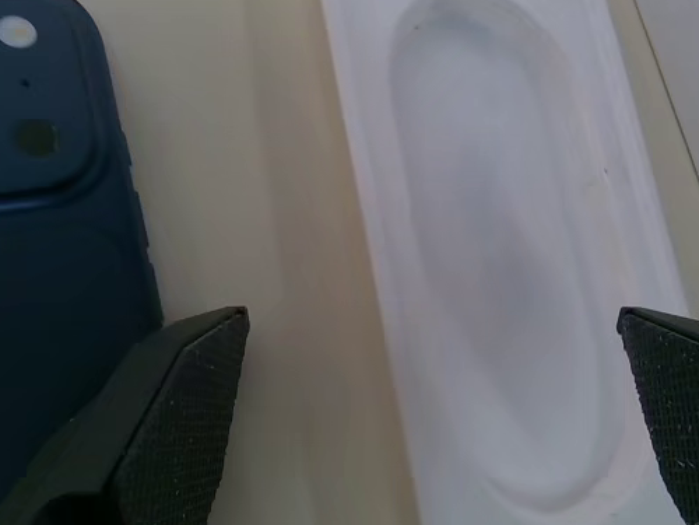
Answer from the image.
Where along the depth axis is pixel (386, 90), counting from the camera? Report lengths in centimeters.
Maybe 13.9 centimeters.
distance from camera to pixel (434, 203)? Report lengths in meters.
Depth: 0.141 meters.
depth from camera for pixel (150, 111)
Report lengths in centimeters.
12.1 centimeters from the camera.
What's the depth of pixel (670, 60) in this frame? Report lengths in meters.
It's about 0.191 meters away.
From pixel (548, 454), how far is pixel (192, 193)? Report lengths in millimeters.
106 millimeters or so.
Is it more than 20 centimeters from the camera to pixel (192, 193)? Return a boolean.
false
